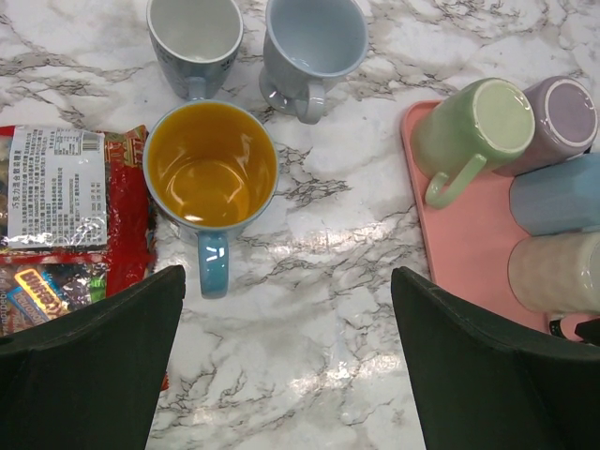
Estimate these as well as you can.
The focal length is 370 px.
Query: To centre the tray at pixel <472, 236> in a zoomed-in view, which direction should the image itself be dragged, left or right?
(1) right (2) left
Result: (2) left
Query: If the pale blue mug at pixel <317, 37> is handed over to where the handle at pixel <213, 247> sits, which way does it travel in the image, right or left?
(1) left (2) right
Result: (1) left
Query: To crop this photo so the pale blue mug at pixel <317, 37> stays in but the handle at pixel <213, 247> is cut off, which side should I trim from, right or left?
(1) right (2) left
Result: (2) left
